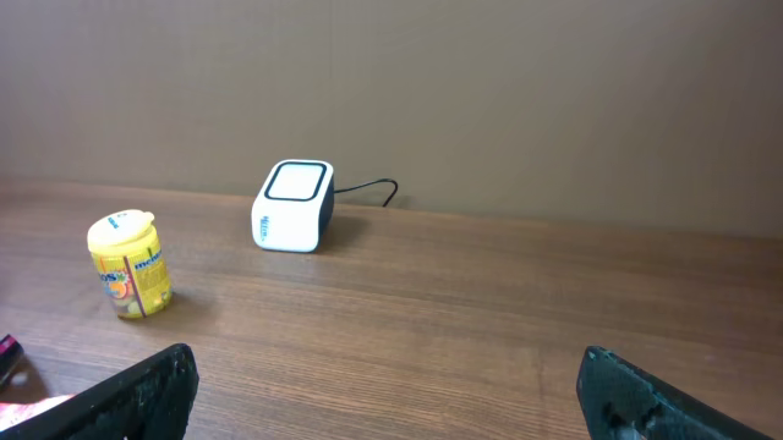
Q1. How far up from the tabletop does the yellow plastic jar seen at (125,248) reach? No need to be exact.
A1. 0.10m

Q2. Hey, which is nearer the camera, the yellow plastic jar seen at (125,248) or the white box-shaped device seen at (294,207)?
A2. the yellow plastic jar

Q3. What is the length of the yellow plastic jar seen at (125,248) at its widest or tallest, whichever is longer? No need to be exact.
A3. 0.11m

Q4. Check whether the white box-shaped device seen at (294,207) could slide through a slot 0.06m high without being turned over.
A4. no

